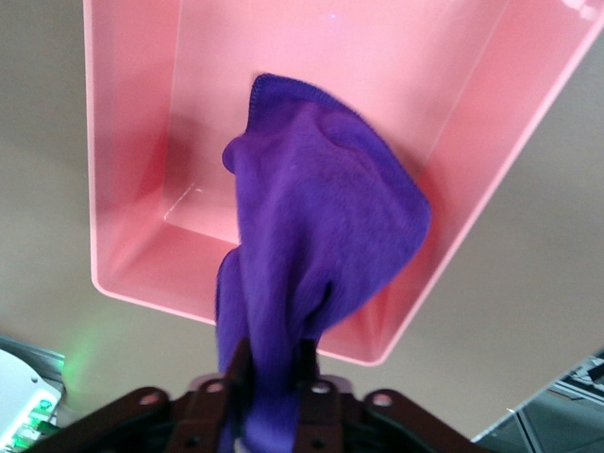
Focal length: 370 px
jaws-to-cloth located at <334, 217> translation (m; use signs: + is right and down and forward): [0.025, -0.063, 0.017]
